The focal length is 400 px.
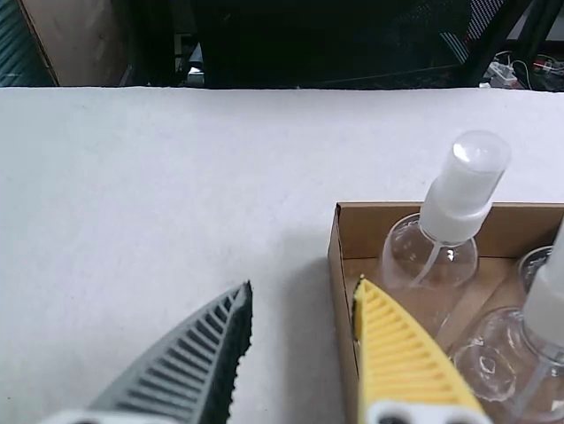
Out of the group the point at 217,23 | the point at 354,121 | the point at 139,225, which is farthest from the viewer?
the point at 217,23

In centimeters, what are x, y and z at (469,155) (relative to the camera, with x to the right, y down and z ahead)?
(6.5, -1.9, 13.8)

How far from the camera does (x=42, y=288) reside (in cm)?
27.7

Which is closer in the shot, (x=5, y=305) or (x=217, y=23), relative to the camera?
(x=5, y=305)

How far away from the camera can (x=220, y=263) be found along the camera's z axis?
0.293m

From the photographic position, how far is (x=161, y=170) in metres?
0.362

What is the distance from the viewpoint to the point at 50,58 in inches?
40.52

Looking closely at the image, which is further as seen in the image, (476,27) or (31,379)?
(476,27)

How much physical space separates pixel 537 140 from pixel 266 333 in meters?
0.334

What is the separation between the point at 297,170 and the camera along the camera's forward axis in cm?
36.4

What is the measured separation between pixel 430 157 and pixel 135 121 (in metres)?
0.297

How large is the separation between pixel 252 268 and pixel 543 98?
0.395 metres

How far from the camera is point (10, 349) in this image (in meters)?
0.247

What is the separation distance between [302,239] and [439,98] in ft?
0.852

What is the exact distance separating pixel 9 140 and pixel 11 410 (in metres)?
0.268

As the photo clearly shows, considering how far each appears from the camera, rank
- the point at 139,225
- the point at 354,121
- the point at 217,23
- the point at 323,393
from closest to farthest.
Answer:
1. the point at 323,393
2. the point at 139,225
3. the point at 354,121
4. the point at 217,23

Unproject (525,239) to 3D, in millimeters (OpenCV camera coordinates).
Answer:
(175, 20, 287)

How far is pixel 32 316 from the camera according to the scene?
0.263 metres

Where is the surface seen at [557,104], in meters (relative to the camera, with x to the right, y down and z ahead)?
(0.309, -0.121, 0.448)

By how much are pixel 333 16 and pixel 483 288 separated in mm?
442

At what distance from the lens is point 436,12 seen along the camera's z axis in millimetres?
579

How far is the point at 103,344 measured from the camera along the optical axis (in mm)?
249
